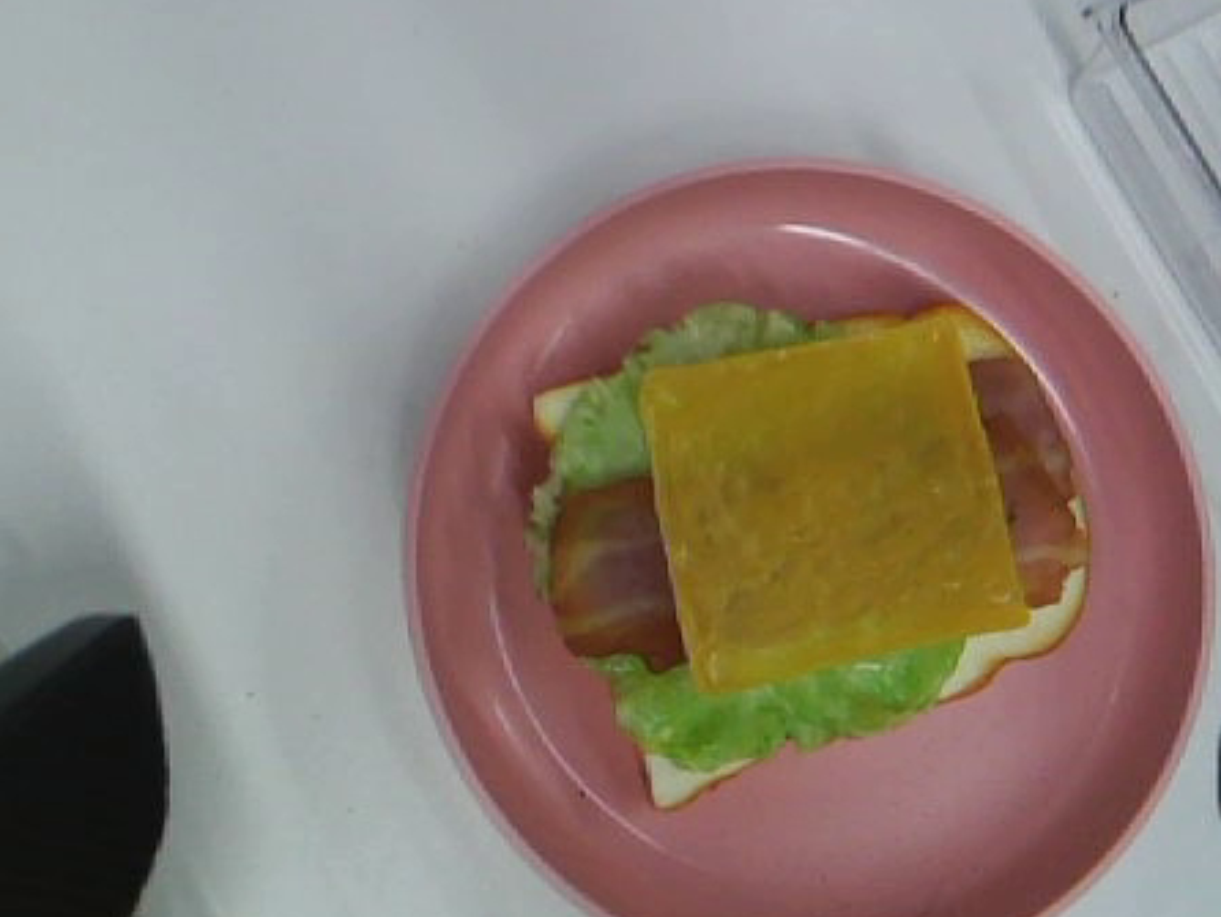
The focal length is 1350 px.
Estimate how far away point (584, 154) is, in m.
0.391
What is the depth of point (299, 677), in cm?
35.9
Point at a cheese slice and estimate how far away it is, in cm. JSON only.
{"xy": [828, 496], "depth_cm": 33.8}
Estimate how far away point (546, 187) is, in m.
0.388
